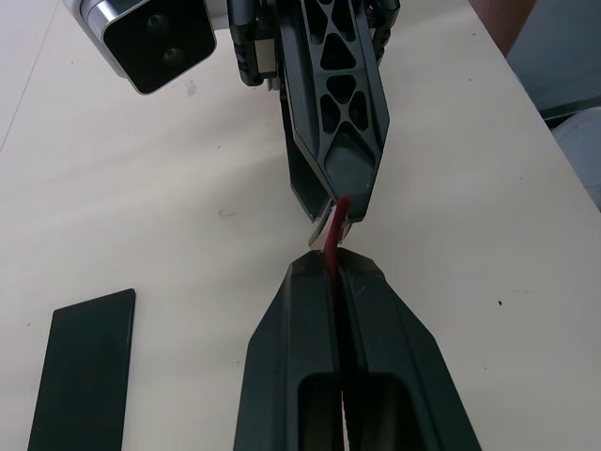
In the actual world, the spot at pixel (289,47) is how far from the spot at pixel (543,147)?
Best guess: 160 millimetres.
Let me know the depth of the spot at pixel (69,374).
Around 228 millimetres.
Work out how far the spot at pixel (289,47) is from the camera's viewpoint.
Roughly 107 millimetres.
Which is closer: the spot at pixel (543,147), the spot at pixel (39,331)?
The spot at pixel (543,147) sits closer.
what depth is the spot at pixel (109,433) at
The camera is 199 millimetres from the spot at pixel (109,433).
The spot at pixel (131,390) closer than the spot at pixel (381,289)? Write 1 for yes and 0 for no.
0
